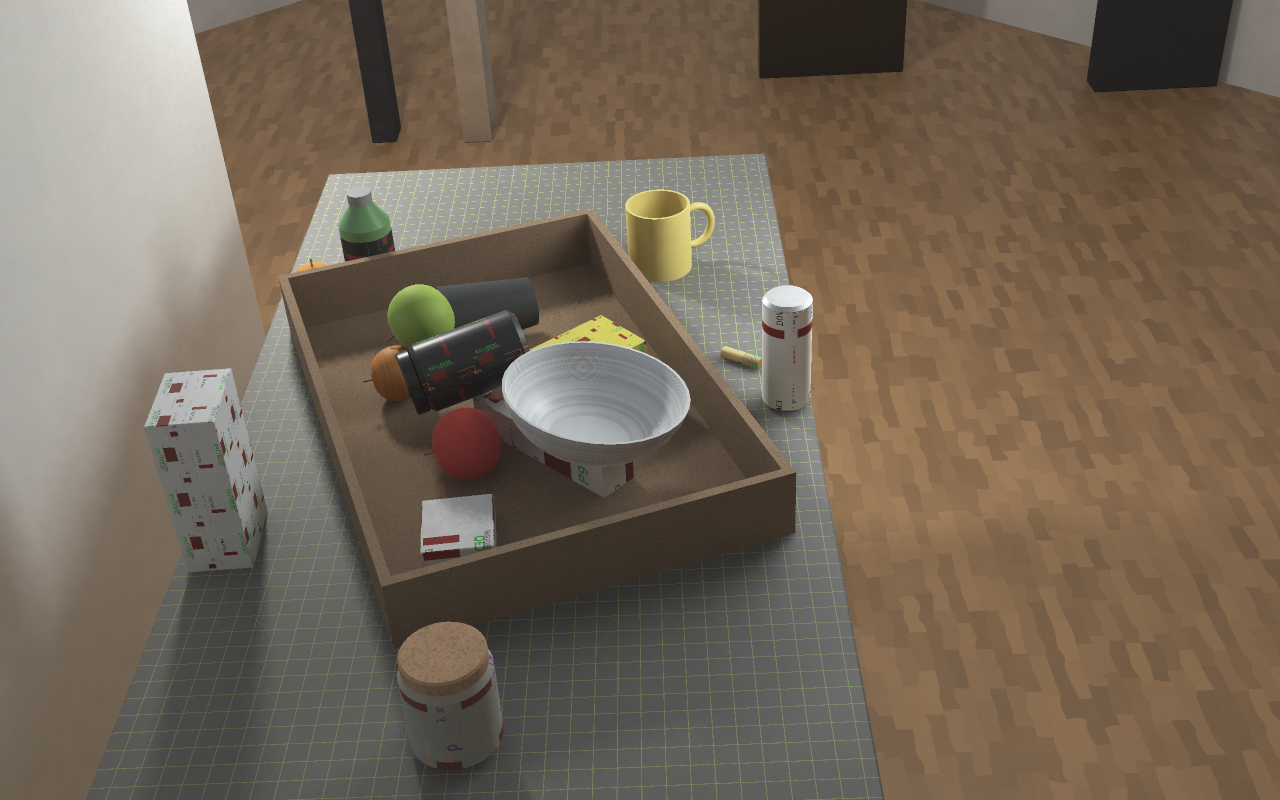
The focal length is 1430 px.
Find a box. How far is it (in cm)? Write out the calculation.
Position in the image: (456, 528)
Edge pixels: (421, 534), (495, 526)
Size in the image = √((495 − 421)² + (534 − 526)²) = 74 px
Physical size ≈ 7.2 cm
Depth = focal length × physical size / size in the image = 1430 × 7.2 / 74 = 139.1 cm
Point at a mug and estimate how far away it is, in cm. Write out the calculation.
Position in the image: (663, 233)
Edge pixels: (670, 190), (670, 280)
Size in the image = 280 − 190 = 90 px
Physical size ≈ 11.9 cm
Depth = focal length × physical size / size in the image = 1430 × 11.9 / 90 = 189.1 cm
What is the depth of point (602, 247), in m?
1.779
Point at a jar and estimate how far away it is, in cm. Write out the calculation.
Position in the image: (449, 695)
Edge pixels: (437, 623), (461, 768)
Size in the image = √((461 − 437)² + (768 − 623)²) = 147 px
Physical size ≈ 12.0 cm
Depth = focal length × physical size / size in the image = 1430 × 12.0 / 147 = 116.7 cm
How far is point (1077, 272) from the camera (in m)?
2.953
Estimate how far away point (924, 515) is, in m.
2.339
